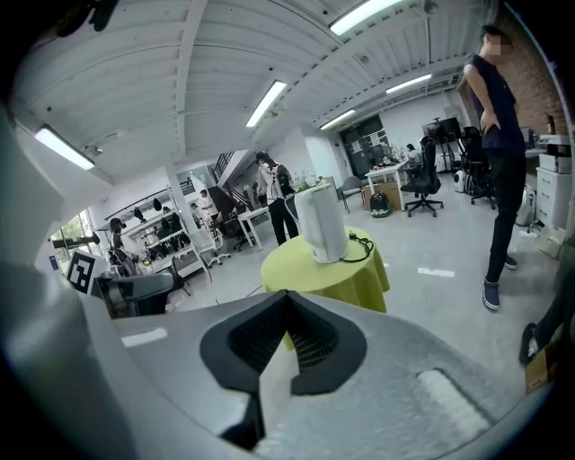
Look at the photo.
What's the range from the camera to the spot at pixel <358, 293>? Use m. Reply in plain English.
Depth: 0.36 meters.

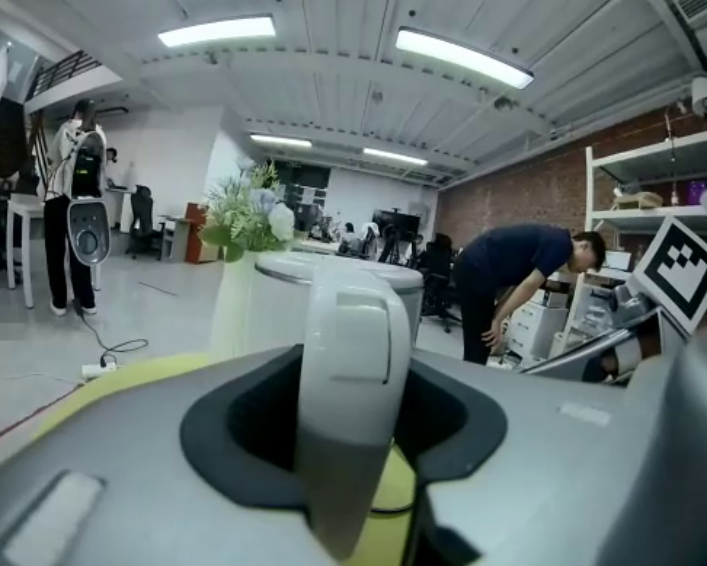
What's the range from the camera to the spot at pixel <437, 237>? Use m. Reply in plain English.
Depth: 2.85 meters.

